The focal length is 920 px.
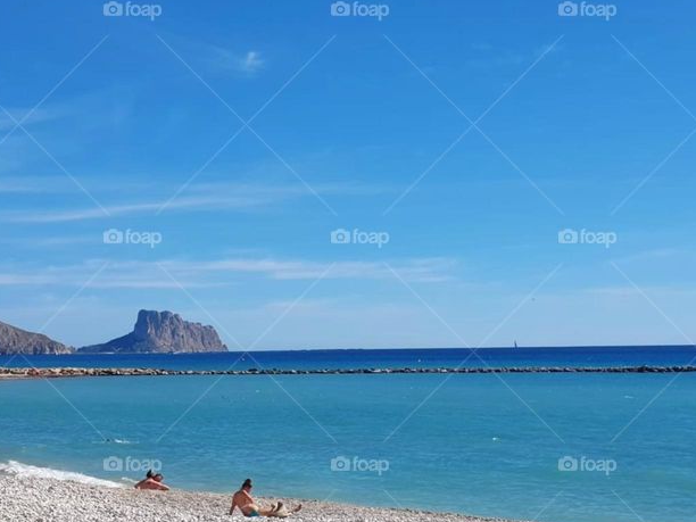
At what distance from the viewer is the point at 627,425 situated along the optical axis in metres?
49.5

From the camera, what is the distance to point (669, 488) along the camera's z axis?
89.7ft

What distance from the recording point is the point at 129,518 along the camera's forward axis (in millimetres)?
16720

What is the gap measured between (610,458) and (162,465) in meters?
16.7

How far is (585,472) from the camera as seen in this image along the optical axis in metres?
30.0

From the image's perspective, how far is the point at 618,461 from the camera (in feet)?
112

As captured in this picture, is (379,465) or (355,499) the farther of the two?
(379,465)

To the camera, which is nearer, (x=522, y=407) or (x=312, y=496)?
(x=312, y=496)

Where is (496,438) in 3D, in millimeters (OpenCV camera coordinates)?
(6729, 8080, 41533)

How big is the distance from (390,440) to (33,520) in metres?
26.5

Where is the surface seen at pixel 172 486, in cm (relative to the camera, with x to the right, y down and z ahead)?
(-506, 650, 2618)

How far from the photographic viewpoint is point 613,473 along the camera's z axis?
30.3 meters

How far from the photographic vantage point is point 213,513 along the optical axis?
1851cm

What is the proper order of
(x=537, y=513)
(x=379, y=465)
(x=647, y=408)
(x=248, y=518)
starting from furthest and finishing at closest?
(x=647, y=408) → (x=379, y=465) → (x=537, y=513) → (x=248, y=518)

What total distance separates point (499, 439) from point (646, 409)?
2370 centimetres

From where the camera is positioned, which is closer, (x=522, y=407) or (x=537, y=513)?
(x=537, y=513)

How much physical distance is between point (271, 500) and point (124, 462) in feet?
34.1

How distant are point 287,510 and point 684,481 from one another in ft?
48.9

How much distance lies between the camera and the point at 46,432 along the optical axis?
1680 inches

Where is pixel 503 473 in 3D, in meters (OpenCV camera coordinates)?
(5.03, 6.91, 29.62)

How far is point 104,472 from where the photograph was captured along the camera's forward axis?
28.6 m

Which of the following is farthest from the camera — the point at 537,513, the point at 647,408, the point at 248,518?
the point at 647,408

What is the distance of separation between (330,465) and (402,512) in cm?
1169
